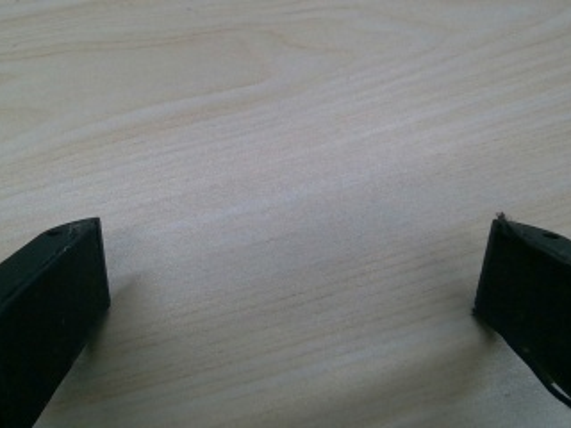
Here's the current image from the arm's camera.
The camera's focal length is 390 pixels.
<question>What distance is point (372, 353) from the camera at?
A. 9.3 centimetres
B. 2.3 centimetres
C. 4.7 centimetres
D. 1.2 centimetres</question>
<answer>A. 9.3 centimetres</answer>
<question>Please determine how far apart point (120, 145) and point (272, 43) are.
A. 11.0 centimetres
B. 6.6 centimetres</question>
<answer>B. 6.6 centimetres</answer>
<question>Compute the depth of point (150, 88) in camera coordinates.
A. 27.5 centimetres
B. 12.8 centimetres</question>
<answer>B. 12.8 centimetres</answer>
